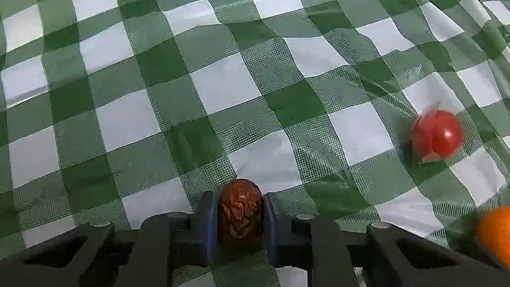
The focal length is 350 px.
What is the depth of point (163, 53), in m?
0.213
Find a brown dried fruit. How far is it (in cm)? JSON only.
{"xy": [240, 207], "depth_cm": 13.5}
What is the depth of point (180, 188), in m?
0.171
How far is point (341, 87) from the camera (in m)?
0.203
